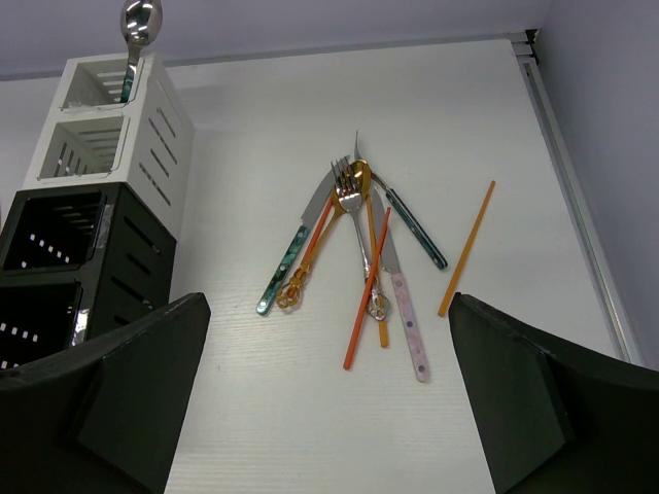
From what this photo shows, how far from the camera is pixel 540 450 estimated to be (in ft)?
0.28

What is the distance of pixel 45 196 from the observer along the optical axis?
0.38m

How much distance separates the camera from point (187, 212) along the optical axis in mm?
512

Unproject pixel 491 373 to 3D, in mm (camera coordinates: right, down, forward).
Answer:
(45, 35, 110)

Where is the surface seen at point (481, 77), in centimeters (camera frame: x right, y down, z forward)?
(22.0, -23.8, 57.0)

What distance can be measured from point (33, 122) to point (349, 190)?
506mm

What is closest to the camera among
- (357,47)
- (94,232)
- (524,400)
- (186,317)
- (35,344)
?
(524,400)

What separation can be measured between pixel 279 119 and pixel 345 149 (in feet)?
0.36

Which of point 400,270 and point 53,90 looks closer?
point 400,270

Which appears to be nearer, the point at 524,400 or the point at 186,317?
the point at 524,400

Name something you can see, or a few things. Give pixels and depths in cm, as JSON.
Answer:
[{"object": "pink-handled knife", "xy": [408, 324], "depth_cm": 41.9}, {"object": "silver spoon", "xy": [138, 26], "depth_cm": 43.8}, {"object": "teal-handled knife", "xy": [286, 262], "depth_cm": 46.2}]

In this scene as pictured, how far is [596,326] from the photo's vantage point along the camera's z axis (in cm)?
40.6

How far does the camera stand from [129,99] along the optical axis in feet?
1.41

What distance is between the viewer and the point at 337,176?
1.671ft

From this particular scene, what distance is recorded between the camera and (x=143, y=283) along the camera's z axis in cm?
40.4

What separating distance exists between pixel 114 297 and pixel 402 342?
276mm

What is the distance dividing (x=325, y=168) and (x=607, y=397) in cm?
47.8

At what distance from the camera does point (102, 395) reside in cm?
8.2
